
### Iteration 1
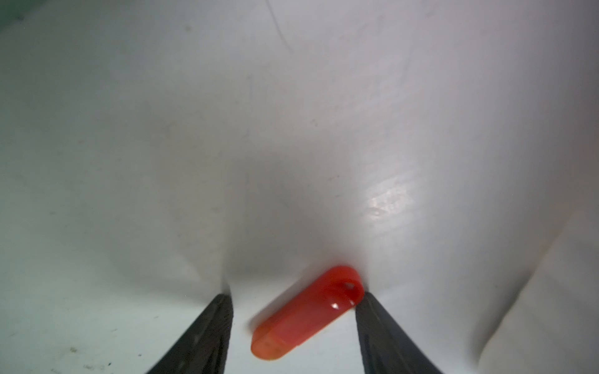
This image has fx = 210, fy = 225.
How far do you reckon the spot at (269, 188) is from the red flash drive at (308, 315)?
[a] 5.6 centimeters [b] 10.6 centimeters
[a]
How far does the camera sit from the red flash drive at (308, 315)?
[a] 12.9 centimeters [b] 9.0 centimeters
[b]
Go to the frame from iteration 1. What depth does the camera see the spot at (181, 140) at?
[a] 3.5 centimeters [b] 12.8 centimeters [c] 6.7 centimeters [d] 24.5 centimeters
[c]

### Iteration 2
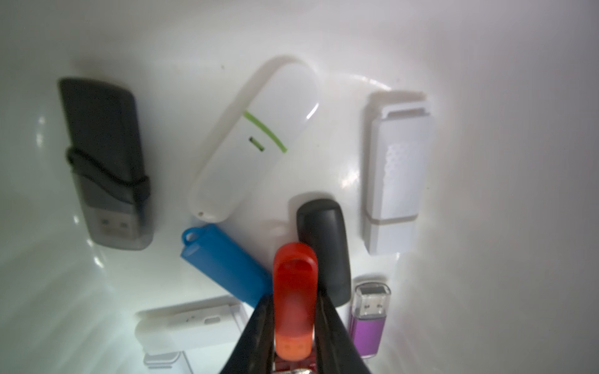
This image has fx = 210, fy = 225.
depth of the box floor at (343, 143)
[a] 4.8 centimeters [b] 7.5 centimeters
[b]

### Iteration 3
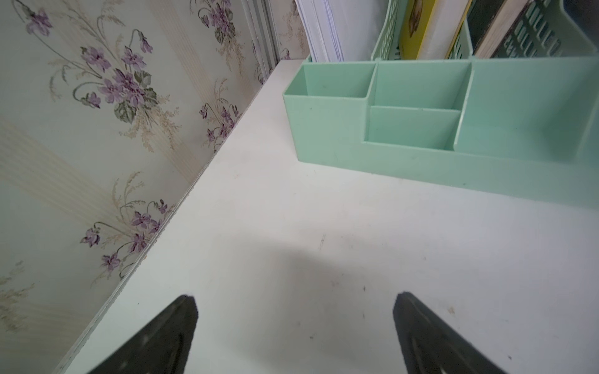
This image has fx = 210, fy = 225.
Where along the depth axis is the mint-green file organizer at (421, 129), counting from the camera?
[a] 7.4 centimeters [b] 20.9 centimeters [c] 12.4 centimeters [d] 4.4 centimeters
[b]
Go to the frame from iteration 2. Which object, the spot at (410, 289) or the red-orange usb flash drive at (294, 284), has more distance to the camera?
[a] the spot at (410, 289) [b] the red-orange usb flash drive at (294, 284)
[a]
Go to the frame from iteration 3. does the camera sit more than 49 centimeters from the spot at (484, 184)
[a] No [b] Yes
[a]
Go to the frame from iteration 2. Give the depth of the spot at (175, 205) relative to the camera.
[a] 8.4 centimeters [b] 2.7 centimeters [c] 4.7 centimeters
[a]
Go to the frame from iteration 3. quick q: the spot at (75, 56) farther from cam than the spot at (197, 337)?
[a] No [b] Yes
[b]
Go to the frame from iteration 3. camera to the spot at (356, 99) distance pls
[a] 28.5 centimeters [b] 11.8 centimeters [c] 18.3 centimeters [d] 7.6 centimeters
[c]
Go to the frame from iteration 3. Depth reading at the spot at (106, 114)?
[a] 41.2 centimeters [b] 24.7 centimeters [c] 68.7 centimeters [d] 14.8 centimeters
[b]
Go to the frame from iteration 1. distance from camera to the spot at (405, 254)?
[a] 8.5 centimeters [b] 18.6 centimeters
[a]
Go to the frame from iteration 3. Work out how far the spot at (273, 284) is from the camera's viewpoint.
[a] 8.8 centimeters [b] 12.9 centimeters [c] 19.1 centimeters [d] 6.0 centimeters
[c]
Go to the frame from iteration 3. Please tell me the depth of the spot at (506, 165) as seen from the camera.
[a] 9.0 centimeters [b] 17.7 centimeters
[b]
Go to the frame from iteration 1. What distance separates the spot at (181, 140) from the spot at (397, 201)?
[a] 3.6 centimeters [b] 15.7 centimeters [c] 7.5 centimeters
[c]
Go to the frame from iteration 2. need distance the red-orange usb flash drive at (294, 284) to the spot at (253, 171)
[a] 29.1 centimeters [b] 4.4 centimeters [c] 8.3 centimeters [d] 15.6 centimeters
[b]
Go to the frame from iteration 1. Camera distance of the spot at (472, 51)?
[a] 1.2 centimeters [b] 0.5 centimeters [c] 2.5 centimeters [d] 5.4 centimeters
[d]
